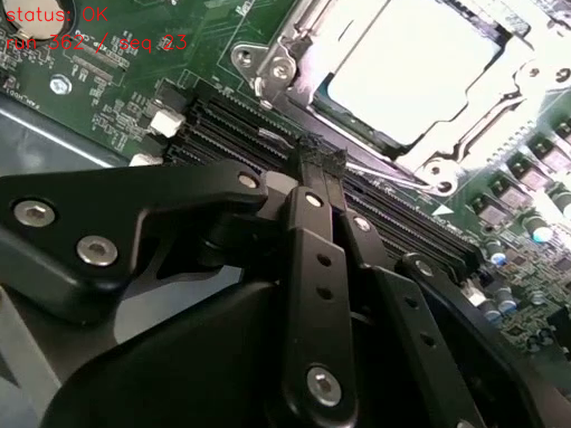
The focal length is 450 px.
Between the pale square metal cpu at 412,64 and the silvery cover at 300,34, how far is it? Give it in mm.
approximately 38 millimetres
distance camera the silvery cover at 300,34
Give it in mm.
approximately 140 millimetres
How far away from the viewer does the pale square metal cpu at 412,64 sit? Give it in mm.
approximately 143 millimetres
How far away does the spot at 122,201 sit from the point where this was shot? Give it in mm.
approximately 84 millimetres
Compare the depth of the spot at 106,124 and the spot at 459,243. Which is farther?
the spot at 459,243
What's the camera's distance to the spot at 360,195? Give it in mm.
approximately 181 millimetres
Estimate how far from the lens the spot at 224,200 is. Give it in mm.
approximately 101 millimetres
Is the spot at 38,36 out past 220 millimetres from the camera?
no
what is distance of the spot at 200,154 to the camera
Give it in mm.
approximately 170 millimetres
